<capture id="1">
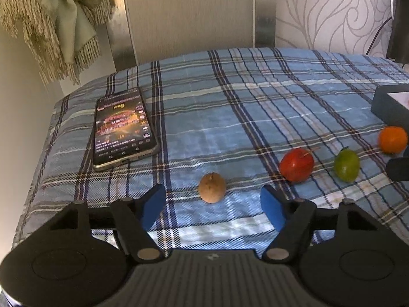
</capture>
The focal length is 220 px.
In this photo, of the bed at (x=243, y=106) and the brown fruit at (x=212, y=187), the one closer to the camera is the brown fruit.
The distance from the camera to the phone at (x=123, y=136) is 0.24 m.
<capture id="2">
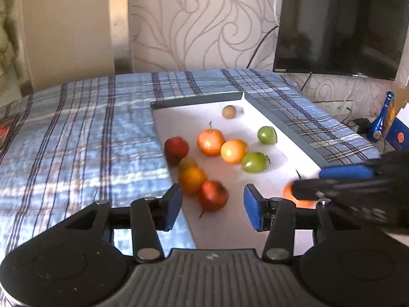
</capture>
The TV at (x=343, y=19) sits 0.64 m from the camera.
